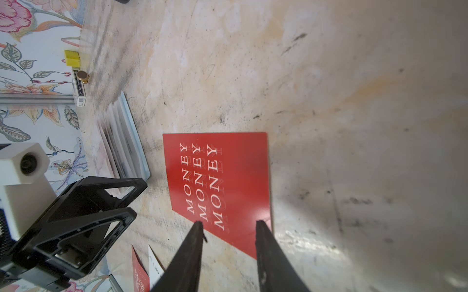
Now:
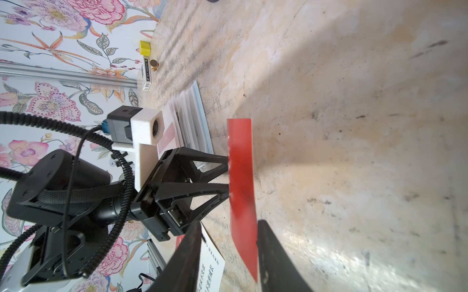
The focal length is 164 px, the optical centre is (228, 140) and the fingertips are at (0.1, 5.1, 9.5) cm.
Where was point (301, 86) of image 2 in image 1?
[207, 90]
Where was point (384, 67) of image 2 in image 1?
[266, 63]
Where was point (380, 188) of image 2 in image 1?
[281, 189]
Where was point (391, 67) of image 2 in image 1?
[270, 63]
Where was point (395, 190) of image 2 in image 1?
[291, 189]
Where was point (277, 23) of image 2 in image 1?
[179, 23]
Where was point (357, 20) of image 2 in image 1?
[239, 16]
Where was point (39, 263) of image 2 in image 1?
out of view
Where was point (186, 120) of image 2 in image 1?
[117, 136]
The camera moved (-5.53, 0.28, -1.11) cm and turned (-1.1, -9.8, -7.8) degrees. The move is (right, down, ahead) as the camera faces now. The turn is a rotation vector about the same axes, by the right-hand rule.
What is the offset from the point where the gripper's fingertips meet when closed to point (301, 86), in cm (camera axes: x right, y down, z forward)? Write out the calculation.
In image 1: (207, 90)
Lens distortion: small
Corrected for the turn = (207, 90) rotated by (1.1, 9.8, 7.8) degrees = (242, 86)
Parallax in x = 242 - 301 = -59 px
Pixels from centre = 242 - 228 = 14 px
Depth = (focal length · move right - pixels from centre · move ahead) / parallax = (164 · (-5.53) - 14 · (-1.11)) / (-59) = (-906.92 - (-15.54)) / (-59) = -891.38 / (-59) = 15.1 cm
Right of the camera ≈ 6.8 cm
Down from the camera ≈ -4.6 cm
Offset = (right, down, depth) - fingertips = (6.8, -4.6, 15.1) - (0.1, 5.1, 9.5) = (6.7, -9.7, 5.6) cm
Between the fingers? no
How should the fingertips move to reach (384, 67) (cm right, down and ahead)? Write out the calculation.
In image 1: (266, 63)
Lens distortion: small
Corrected for the turn = (266, 63) rotated by (1.1, 9.8, 7.8) degrees = (309, 62)
Parallax in x = 309 - 384 = -75 px
Pixels from centre = 309 - 228 = 81 px
Depth = (focal length · move right - pixels from centre · move ahead) / parallax = (164 · (-5.53) - 81 · (-1.11)) / (-75) = (-906.92 - (-89.91)) / (-75) = -817.01 / (-75) = 10.9 cm
Right of the camera ≈ 10.5 cm
Down from the camera ≈ -4.5 cm
Offset = (right, down, depth) - fingertips = (10.5, -4.5, 10.9) - (0.1, 5.1, 9.5) = (10.4, -9.6, 1.4) cm
Between the fingers? no
